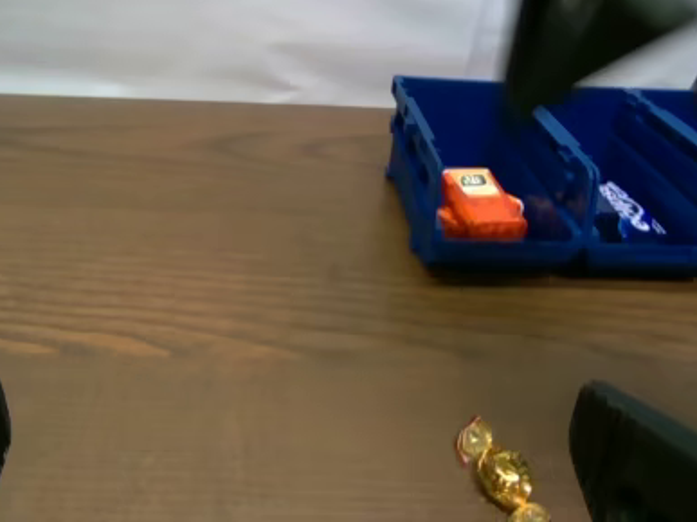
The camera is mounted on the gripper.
Q: TCP to the gold candy seen at (503, 468), side/vertical/depth components?
1. 95 millimetres to the right, 151 millimetres up and 115 millimetres forward
2. 95 millimetres to the left, 151 millimetres up and 115 millimetres forward
3. 95 millimetres to the left, 151 millimetres down and 115 millimetres forward
4. 95 millimetres to the right, 151 millimetres down and 115 millimetres forward
A: 4. 95 millimetres to the right, 151 millimetres down and 115 millimetres forward
